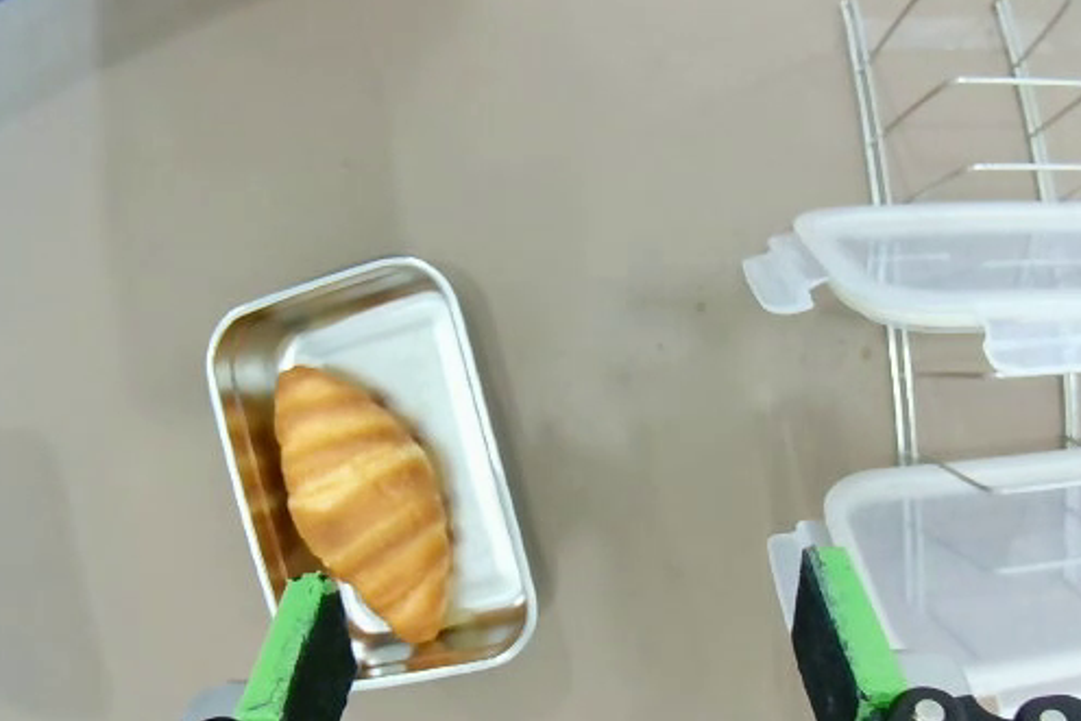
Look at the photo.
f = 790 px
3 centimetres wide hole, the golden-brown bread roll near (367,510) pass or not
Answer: No.
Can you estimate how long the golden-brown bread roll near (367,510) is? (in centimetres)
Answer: Around 12.0 centimetres.
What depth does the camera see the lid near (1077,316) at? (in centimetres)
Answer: Around 19.3 centimetres.
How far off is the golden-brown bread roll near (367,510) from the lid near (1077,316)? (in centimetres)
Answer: Around 29.0 centimetres.
